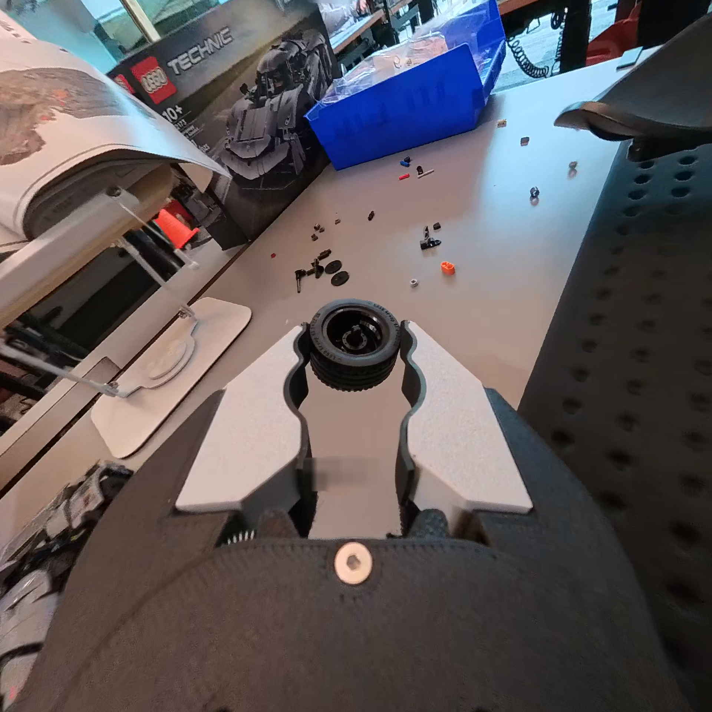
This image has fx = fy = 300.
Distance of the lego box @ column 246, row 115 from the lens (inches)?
~19.5 inches
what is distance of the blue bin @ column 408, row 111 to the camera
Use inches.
~18.2 inches
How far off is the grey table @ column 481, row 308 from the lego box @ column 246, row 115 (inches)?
~20.4 inches
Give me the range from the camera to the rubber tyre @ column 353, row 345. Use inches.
~5.7 inches
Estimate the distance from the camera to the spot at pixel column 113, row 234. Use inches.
~11.5 inches
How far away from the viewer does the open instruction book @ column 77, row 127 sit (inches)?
~10.0 inches
